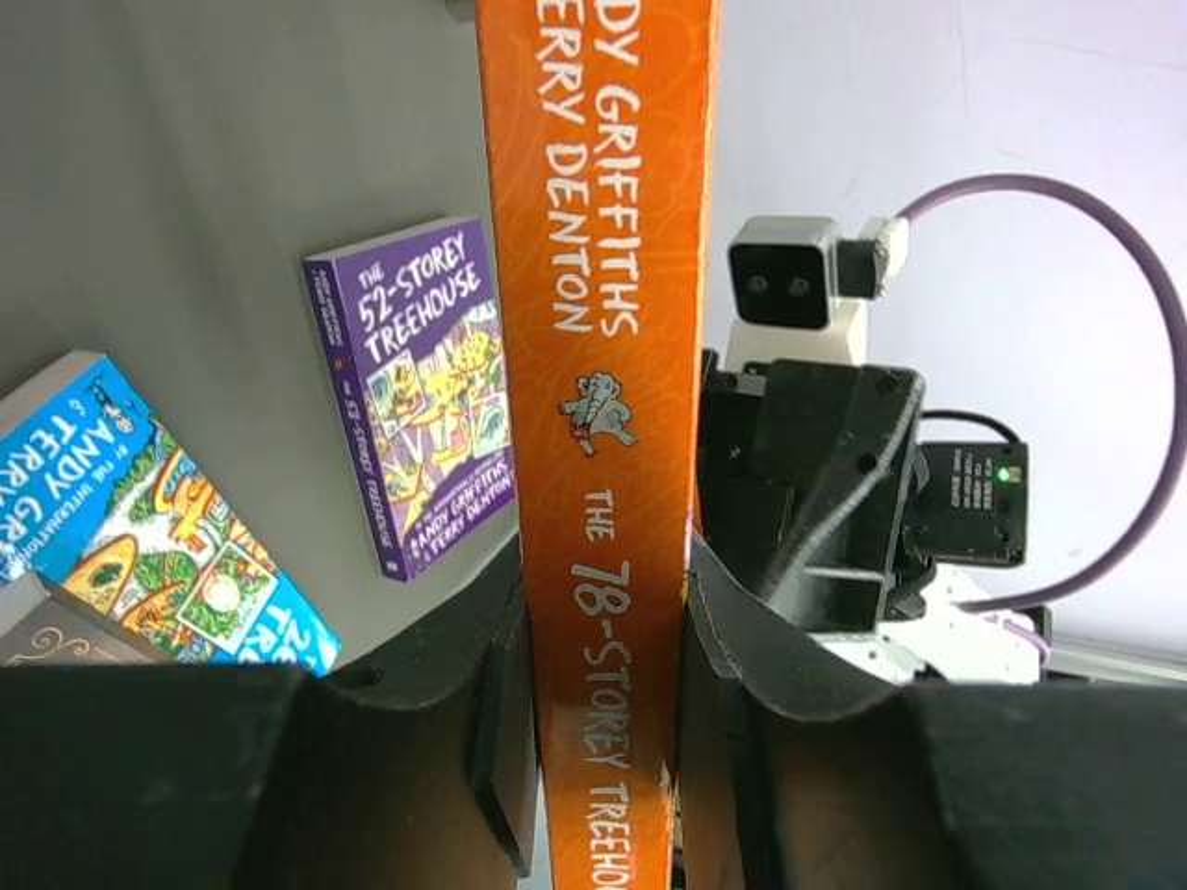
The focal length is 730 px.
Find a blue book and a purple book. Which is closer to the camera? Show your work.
Blue book: at (108, 510), depth ≈ 26.6 cm
Purple book: at (405, 306), depth ≈ 41.1 cm
Comparison: 26.6 < 41.1
Answer: blue book
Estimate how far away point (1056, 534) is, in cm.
77.2
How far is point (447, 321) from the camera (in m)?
0.447
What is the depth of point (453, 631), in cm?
9.0
